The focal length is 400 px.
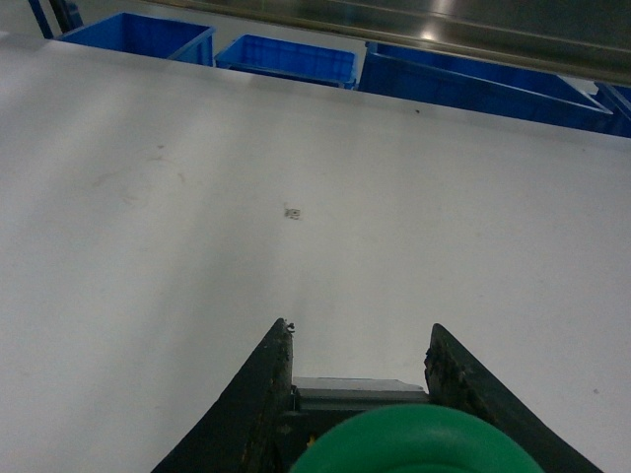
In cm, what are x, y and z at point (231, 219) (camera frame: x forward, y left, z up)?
(34.4, 8.0, 2.1)

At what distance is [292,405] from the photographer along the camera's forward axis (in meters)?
0.08

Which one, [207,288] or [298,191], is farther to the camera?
[298,191]

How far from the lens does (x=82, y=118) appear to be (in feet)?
1.37

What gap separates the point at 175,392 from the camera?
241 millimetres

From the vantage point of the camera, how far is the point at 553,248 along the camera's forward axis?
1.237ft

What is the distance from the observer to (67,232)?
314 mm

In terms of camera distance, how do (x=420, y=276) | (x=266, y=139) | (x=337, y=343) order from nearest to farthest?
(x=337, y=343) < (x=420, y=276) < (x=266, y=139)

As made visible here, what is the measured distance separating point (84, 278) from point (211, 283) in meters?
0.09

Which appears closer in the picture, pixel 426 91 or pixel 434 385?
pixel 434 385

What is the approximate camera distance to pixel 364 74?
745mm

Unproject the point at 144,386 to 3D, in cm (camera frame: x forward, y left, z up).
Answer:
(24.1, 10.9, -8.8)

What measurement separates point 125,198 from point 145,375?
0.556 feet

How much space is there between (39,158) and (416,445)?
0.43 metres

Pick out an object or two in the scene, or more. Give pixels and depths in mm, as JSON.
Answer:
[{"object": "green button", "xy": [424, 444], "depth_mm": 63}]

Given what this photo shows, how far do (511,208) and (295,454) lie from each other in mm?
393

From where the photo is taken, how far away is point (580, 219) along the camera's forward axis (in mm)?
410

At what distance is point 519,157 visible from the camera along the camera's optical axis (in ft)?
1.54
